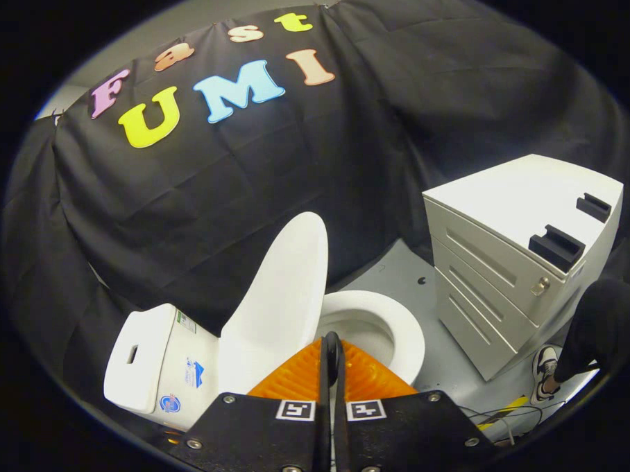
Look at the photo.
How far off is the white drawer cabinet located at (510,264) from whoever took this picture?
The camera is 0.261 m from the white drawer cabinet located at (510,264).

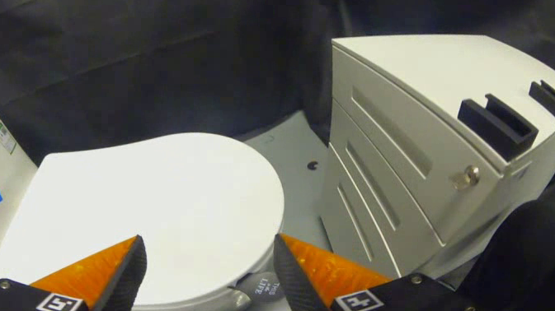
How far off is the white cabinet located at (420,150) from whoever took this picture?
The camera is 0.292 m from the white cabinet located at (420,150).

